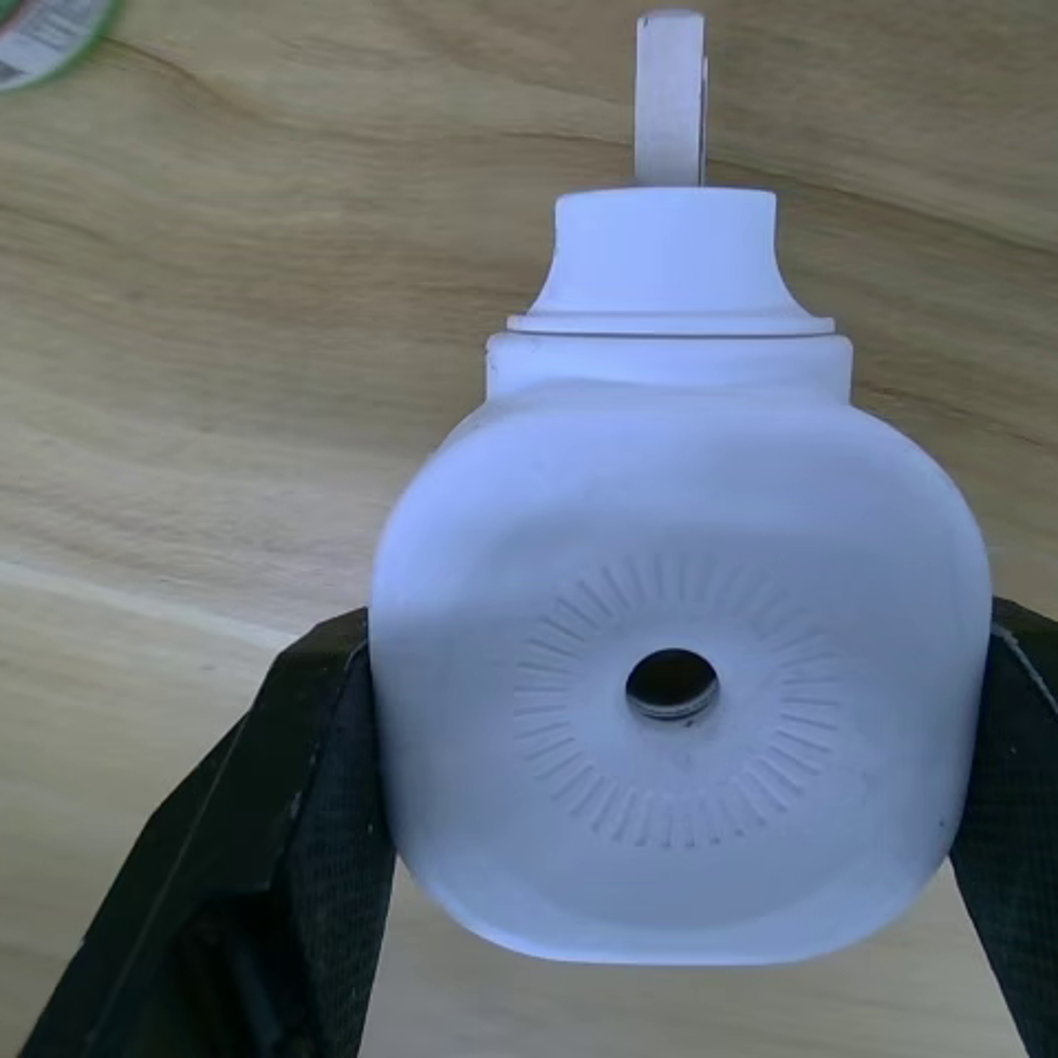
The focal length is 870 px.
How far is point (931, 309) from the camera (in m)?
0.115
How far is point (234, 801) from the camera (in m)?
0.064
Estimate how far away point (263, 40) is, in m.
0.110
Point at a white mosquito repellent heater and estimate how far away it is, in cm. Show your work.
Location: (679, 616)
Opposite edges: (634, 961), (735, 190)
Size in pixels = sqrt((735 - 634)^2 + (961 - 190)^2) = 778 px
Physical size: about 7.3 cm
Depth = focal length * physical size / size in pixels = 870 * 7.3 / 778 = 8.2 cm
